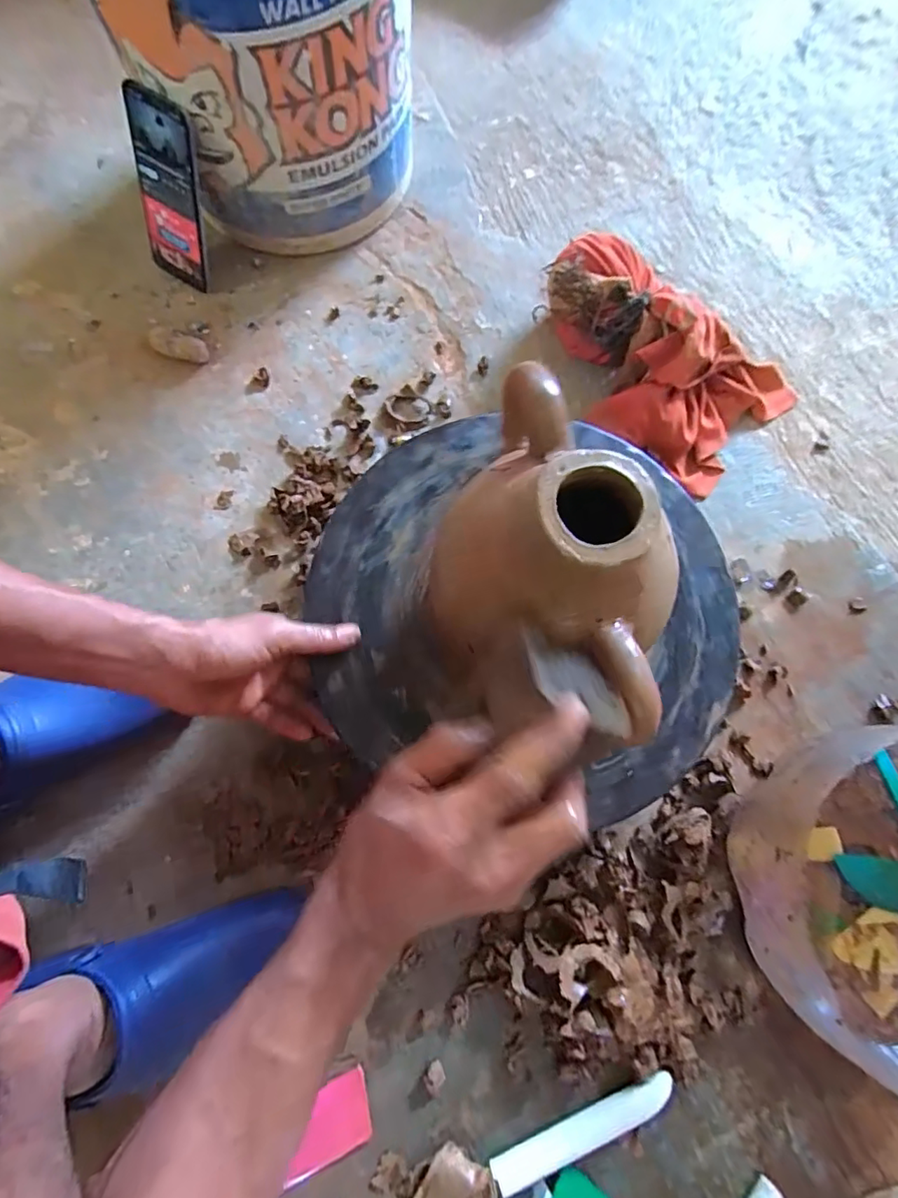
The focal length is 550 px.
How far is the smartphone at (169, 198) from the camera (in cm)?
54.7
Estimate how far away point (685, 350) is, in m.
0.51
